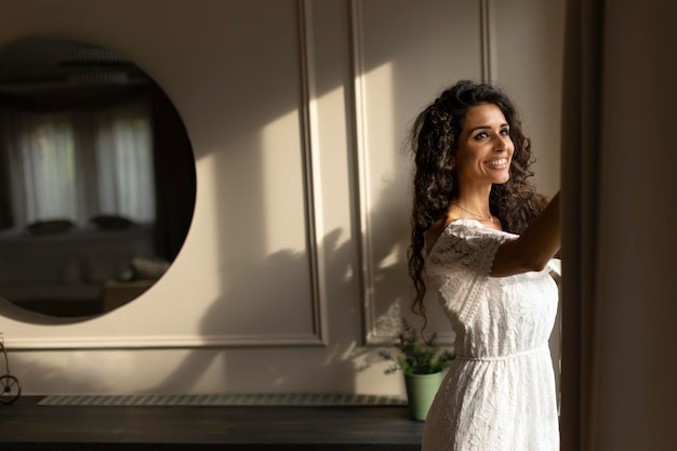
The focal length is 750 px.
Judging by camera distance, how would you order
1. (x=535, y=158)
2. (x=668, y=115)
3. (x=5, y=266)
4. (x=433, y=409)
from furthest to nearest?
(x=5, y=266) > (x=535, y=158) > (x=433, y=409) > (x=668, y=115)

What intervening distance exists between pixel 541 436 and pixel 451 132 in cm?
69

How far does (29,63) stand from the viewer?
284 centimetres

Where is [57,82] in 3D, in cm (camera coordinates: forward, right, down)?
(285, -107, -54)

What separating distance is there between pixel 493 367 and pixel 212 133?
157 cm

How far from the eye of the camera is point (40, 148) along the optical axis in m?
2.90

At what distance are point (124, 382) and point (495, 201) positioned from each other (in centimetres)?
177

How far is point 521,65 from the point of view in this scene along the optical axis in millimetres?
2551

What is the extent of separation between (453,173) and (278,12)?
126cm

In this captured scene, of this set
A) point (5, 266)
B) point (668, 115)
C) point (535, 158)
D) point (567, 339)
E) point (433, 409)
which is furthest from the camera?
point (5, 266)

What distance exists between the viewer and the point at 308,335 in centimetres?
279

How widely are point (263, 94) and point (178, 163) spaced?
1.36ft

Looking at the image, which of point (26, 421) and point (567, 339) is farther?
point (26, 421)

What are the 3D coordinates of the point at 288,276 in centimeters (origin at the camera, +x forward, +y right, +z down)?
(279, -19, 19)

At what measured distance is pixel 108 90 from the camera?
9.25 feet

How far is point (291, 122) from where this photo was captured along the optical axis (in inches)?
107

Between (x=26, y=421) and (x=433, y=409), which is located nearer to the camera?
(x=433, y=409)

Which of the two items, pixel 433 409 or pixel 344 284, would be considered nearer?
pixel 433 409

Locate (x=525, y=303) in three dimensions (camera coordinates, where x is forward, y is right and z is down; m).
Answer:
(1.55, 0.39, 0.16)

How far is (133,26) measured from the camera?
2771 mm

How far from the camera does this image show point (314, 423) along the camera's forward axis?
2.55 m

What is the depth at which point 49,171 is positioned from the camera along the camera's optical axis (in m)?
2.91

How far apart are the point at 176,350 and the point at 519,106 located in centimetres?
157
